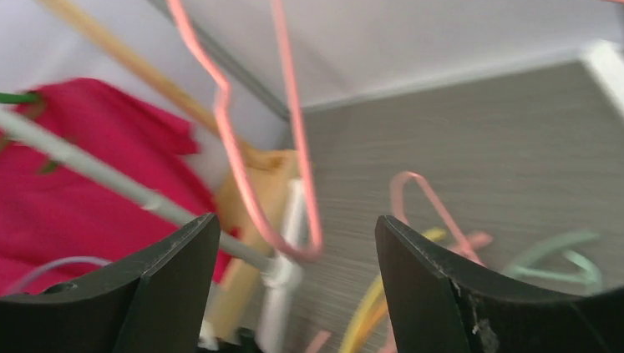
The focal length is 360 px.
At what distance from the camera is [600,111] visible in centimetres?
40.8

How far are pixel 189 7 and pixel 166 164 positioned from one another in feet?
1.111

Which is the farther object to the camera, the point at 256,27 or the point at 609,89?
the point at 256,27

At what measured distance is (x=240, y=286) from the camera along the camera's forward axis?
626mm

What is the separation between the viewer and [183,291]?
10.6 centimetres

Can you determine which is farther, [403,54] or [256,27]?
[256,27]

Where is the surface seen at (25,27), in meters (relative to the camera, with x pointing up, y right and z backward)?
(0.257, -0.494, -0.606)

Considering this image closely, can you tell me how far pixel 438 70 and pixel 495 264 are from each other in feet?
1.159

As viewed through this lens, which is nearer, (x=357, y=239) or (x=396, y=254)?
(x=396, y=254)

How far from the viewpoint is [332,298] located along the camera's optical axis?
0.514m

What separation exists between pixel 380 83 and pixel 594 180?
1.358ft

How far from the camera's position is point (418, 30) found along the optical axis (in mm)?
569

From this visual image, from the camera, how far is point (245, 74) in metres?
0.865

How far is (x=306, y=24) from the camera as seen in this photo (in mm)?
658

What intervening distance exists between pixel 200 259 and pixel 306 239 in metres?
0.506

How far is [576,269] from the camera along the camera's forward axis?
342mm

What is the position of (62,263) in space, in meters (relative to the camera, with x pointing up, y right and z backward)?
(-0.114, -0.328, -0.460)

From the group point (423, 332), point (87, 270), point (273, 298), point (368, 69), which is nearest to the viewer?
point (423, 332)

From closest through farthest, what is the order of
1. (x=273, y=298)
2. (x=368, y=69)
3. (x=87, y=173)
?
(x=87, y=173), (x=273, y=298), (x=368, y=69)

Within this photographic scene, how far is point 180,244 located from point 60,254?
48.2cm

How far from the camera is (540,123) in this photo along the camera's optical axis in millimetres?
450

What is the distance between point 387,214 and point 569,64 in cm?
30.2

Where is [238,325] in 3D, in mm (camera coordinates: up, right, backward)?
(-256, -127, -615)
